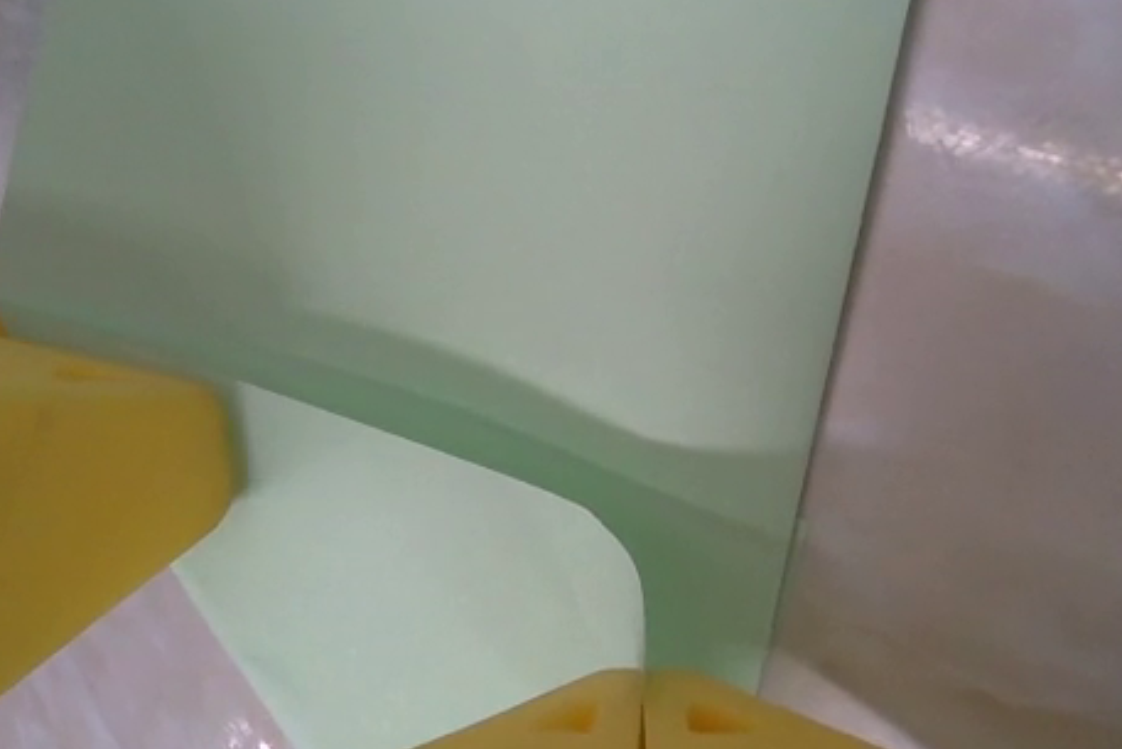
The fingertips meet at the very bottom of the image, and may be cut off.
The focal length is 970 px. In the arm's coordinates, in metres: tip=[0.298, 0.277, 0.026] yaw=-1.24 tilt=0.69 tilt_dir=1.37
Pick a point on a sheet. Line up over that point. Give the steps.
Sheet: at (494, 72)
Going straight down, the gripper lands at: (725, 663)
Gap right in the picture: about -0.027 m
Gap up in the picture: about 0.064 m
Picture right, in the arm's axes = (cos(yaw), sin(yaw)) = (cos(-1.24), sin(-1.24)) = (0.325, -0.946)
Picture up, in the arm's axes = (-sin(yaw), cos(yaw)) = (0.946, 0.325)
Move = gap right * picture right + gap up * picture up = -0.027 * (0.325, -0.946) + 0.064 * (0.946, 0.325) = (0.052, 0.046) m
Goal = tip + move = (0.298, 0.277) + (0.052, 0.046) = (0.350, 0.323) m
Length of the move = sqrt(0.052^2 + 0.046^2) = 0.069 m
Lined up before the move (within 0.02 m)? 0.069 >= 0.02, so no
